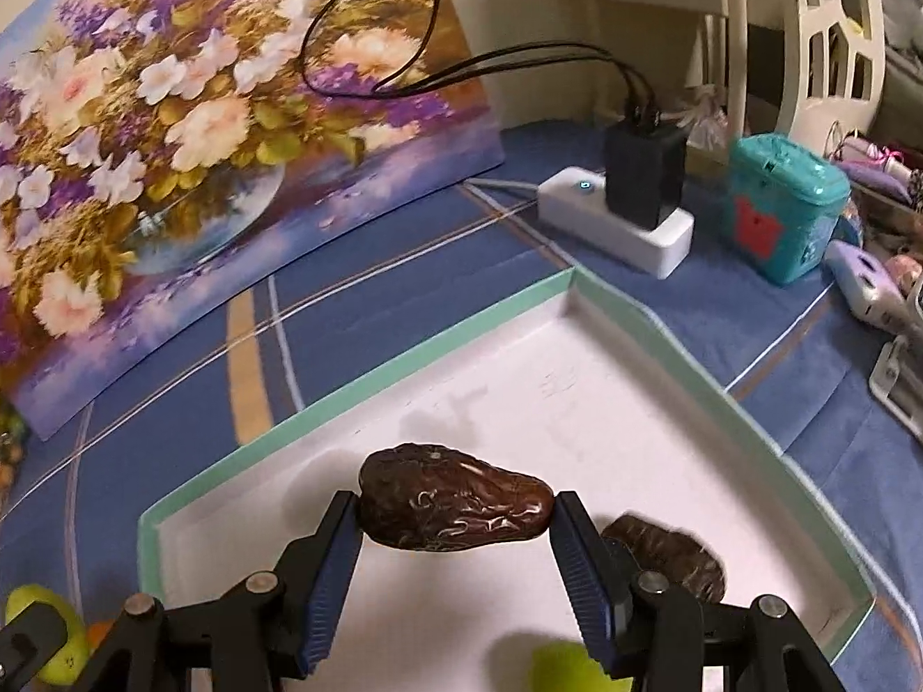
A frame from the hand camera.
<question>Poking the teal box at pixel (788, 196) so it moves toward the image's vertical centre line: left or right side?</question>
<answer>right</answer>
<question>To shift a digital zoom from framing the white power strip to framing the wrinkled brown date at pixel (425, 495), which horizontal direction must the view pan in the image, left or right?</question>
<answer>left</answer>
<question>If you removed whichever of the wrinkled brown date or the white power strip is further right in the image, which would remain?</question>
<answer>the wrinkled brown date</answer>
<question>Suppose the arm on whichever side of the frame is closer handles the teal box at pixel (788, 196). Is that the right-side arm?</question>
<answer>yes</answer>
